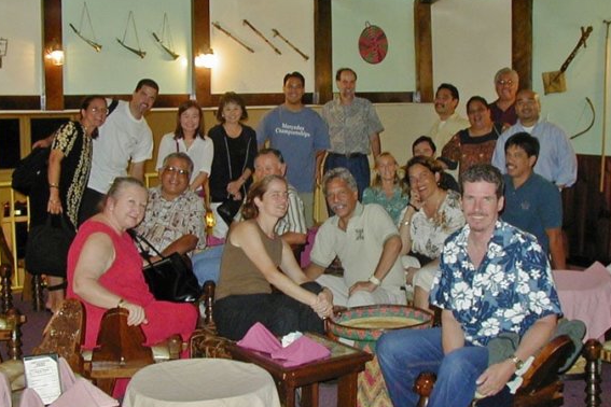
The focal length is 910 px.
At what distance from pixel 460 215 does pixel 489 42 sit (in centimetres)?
506

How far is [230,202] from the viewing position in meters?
6.33

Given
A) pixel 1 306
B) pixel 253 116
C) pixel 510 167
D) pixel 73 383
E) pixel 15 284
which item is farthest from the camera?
pixel 253 116

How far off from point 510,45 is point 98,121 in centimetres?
499

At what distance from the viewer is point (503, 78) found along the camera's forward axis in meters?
6.85

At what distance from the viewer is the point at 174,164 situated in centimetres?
544

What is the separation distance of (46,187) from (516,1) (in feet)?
17.9

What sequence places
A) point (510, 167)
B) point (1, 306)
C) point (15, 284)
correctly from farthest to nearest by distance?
1. point (15, 284)
2. point (1, 306)
3. point (510, 167)

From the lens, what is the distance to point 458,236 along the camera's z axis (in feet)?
11.8

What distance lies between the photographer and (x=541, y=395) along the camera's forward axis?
3.34 metres

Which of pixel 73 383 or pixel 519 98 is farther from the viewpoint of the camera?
pixel 519 98

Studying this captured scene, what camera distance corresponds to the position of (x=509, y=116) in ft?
22.9

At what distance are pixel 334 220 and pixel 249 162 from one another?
1.64 meters

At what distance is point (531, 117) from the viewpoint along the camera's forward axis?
20.3 feet

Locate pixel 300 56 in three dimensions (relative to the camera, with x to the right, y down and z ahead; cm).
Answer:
(-6, -154, 955)

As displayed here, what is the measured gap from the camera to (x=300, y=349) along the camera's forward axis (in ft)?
11.4

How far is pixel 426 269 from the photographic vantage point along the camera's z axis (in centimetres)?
481

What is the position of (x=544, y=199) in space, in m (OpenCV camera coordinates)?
(1.32, -0.02, 5.01)

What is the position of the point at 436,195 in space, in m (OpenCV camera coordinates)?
(0.72, -0.04, 5.00)

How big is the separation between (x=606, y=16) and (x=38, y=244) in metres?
5.61

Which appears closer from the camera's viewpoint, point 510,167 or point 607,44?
point 510,167

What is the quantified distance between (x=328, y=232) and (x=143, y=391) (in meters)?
2.09
